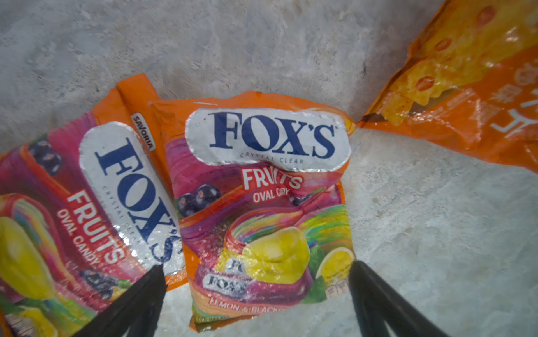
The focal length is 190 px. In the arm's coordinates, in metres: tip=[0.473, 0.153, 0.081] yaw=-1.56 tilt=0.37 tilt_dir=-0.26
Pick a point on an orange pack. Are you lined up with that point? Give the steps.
Orange pack: at (460, 97)
Where the gripper would land: (249, 257)
Offset right in the picture ≈ 0.136 m
Offset up in the picture ≈ 0.090 m
Picture right, in the arm's axes = (cos(yaw), sin(yaw)) = (cos(-1.56), sin(-1.56)) = (0.011, -1.000)
Picture up, in the arm's axes = (-sin(yaw), cos(yaw)) = (1.000, 0.011)
Move = offset right × picture right + offset up × picture up = 0.136 × (0.011, -1.000) + 0.090 × (1.000, 0.011) = (0.091, -0.135) m
Goal = tip + move = (0.473, 0.153) + (0.091, -0.135) = (0.564, 0.018) m
Distance to move = √(0.091² + (-0.135)²) = 0.163 m
Lined up (within 0.02 m)? 0.163 ≥ 0.02, so no
